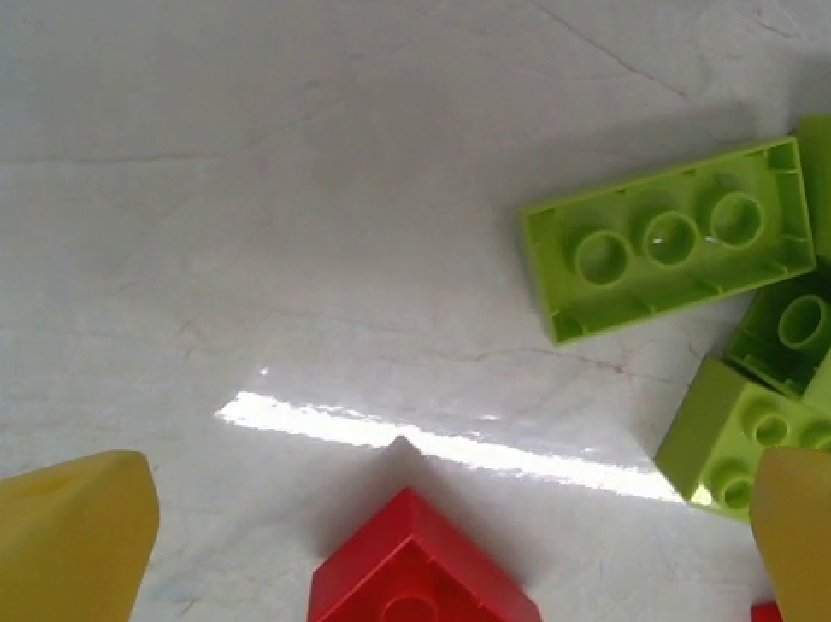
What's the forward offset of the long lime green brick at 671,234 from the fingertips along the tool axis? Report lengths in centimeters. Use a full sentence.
The axial distance from the jaws to the long lime green brick at 671,234 is 6.8 centimeters.
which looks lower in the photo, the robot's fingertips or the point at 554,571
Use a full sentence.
In the photo, the point at 554,571 appears lower than the robot's fingertips.
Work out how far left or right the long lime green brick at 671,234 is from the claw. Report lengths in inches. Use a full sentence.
I need to move sideways to line up with the long lime green brick at 671,234, and the move is 2.0 inches right.
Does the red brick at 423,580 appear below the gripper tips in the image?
Yes.
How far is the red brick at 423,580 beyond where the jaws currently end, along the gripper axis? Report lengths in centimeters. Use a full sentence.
Only counting the approach direction, the red brick at 423,580 is forward of the fingertip plane by 3.2 centimeters.
